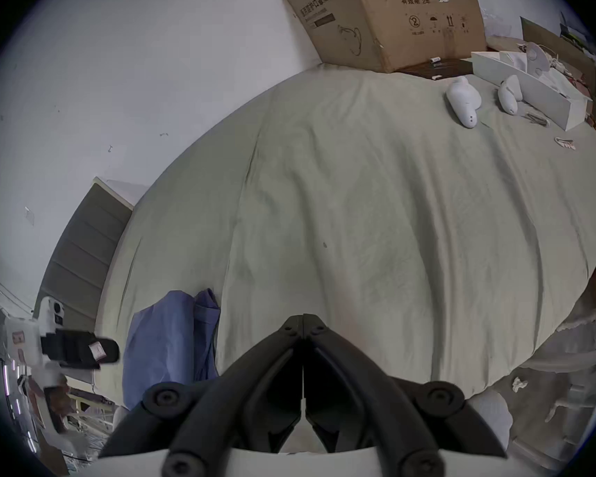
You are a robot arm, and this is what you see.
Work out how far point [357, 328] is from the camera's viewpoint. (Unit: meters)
0.142m.
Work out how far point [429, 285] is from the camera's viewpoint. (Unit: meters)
0.131m.
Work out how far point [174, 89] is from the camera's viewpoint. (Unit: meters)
0.679m.
